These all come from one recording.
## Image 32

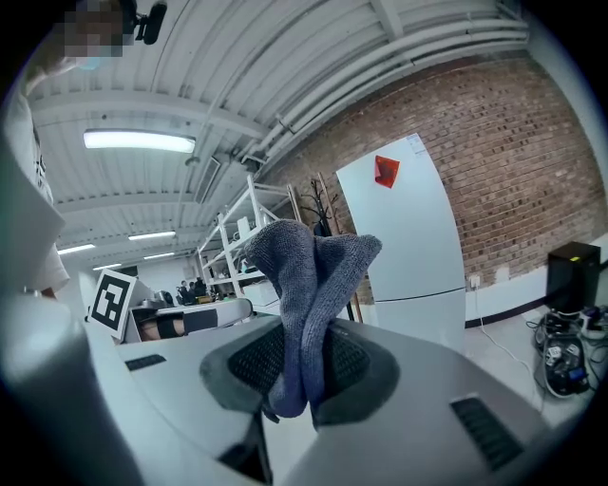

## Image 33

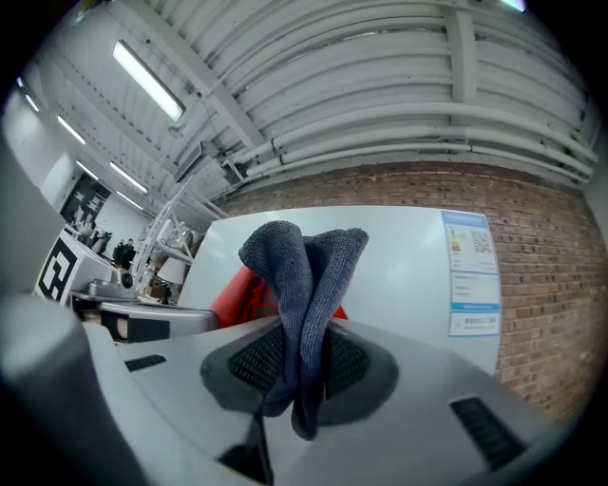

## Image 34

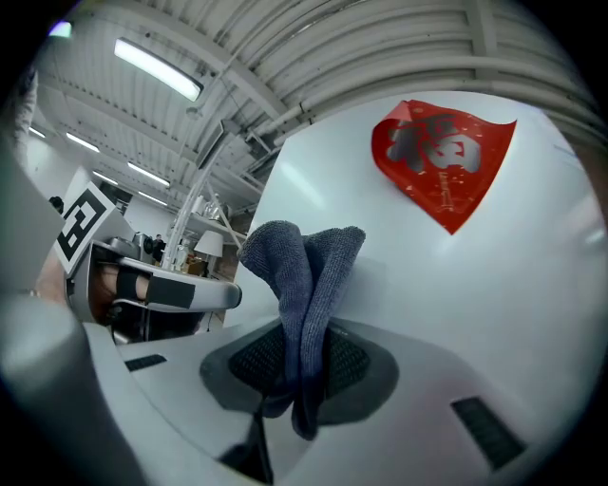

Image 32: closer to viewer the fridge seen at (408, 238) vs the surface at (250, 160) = The fridge seen at (408, 238).
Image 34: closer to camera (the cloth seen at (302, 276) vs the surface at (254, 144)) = The cloth seen at (302, 276).
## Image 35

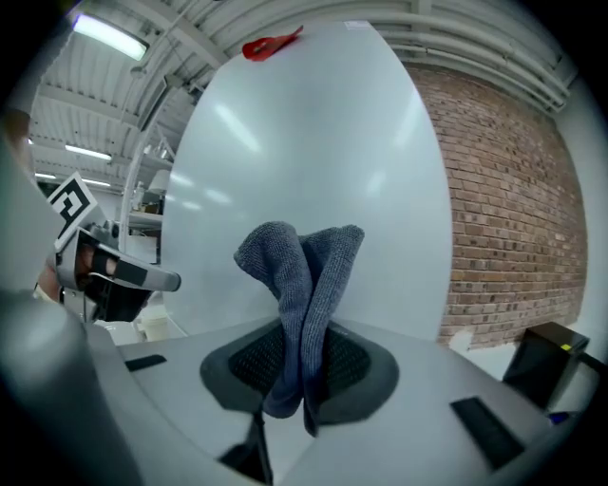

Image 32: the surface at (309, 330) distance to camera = 0.08 m.
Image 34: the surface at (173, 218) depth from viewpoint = 4.88 m.
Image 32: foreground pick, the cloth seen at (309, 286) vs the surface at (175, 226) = The cloth seen at (309, 286).
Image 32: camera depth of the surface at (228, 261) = 1.88 m.
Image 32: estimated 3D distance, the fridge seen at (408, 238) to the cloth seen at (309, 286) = 0.78 m.
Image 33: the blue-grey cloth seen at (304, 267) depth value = 0.09 m.
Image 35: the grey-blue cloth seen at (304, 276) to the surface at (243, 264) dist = 0.04 m.
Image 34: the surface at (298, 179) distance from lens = 0.20 m.
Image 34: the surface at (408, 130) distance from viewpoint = 0.10 m.
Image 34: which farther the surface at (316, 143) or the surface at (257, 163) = The surface at (257, 163).
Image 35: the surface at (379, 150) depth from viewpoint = 0.12 m.
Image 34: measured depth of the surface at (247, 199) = 1.38 m.
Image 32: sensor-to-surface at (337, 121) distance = 1.32 m.
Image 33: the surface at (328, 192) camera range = 1.10 m.
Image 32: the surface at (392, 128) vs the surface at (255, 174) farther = The surface at (255, 174).
